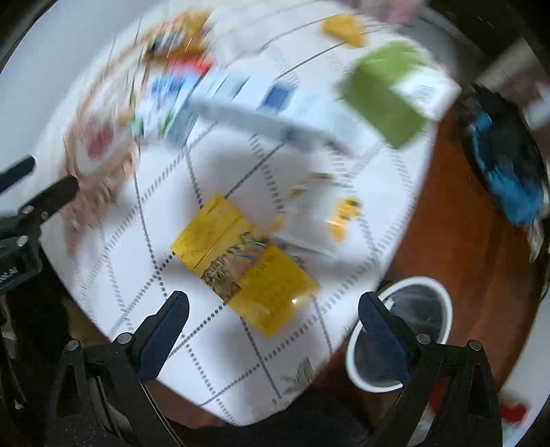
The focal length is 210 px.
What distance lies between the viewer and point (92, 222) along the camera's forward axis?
0.169 metres

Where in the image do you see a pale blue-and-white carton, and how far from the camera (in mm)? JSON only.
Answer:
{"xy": [261, 102], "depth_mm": 149}

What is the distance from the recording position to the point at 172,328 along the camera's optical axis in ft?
0.266

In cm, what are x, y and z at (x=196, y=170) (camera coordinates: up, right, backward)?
(5.3, -6.5, -16.7)

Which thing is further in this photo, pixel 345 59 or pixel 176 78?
pixel 345 59

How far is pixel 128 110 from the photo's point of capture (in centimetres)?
17.4

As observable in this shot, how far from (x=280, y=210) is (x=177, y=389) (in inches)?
8.20

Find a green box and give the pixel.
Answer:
(388,92)

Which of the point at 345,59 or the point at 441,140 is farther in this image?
the point at 441,140

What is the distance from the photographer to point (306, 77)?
0.170 meters

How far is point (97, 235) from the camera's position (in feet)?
0.552

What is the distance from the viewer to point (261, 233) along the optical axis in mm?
163

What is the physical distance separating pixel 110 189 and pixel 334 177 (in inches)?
8.68

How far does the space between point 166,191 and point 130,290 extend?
10.2 cm

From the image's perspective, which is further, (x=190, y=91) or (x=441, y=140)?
(x=441, y=140)

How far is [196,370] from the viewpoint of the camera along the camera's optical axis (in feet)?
0.525

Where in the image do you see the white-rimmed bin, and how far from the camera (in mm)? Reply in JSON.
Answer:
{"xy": [443, 309], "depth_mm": 296}

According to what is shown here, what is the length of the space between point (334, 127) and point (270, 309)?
6.23 inches

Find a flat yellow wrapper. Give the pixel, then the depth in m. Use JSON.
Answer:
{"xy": [248, 264], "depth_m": 0.161}

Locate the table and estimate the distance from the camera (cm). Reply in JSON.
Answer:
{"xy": [213, 337], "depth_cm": 16.1}

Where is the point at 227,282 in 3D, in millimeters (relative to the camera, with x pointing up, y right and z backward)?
(-39, -36, -161)

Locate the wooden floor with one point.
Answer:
(457,240)

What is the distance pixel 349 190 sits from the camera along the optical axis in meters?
0.163
